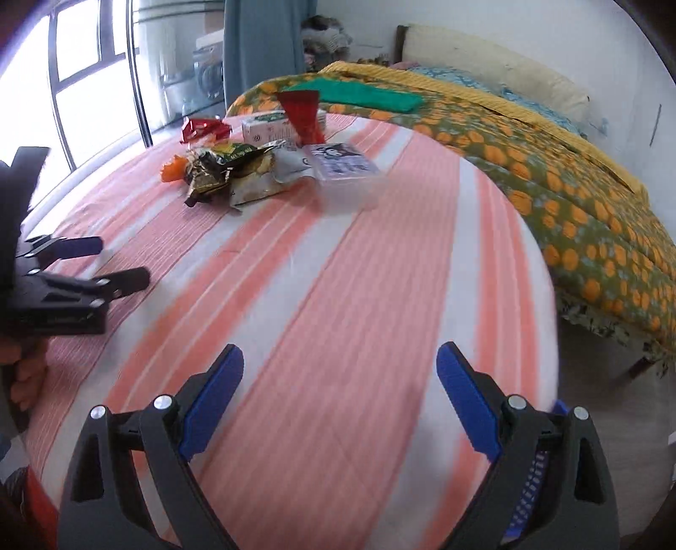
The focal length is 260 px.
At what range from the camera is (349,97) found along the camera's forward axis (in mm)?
513

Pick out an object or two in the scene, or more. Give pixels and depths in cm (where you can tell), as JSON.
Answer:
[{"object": "folded green cloth", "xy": [368, 97], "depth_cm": 52.1}, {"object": "orange-flowered green cover", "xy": [571, 203]}, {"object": "pillow", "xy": [499, 68]}]

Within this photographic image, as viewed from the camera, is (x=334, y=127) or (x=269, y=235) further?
(x=334, y=127)

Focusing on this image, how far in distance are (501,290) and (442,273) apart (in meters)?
0.053

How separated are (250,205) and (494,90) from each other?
6.978 feet

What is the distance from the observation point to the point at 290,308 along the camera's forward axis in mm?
157

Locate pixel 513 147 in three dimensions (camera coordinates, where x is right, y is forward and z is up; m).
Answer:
(0.374, 0.407, 0.285)

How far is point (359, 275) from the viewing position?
0.579 feet

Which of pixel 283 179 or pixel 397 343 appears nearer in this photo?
pixel 397 343

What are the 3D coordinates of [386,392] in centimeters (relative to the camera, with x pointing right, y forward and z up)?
(2.6, 12.6, -5.8)

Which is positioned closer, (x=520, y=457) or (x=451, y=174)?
(x=520, y=457)

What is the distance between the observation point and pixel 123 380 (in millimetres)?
112

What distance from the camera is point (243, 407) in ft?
0.379

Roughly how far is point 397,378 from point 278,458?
7.5 cm

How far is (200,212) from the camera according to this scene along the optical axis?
0.220 metres

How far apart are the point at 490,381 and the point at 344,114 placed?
21.31 inches

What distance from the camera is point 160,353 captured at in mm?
129

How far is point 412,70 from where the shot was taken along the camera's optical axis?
1400 millimetres
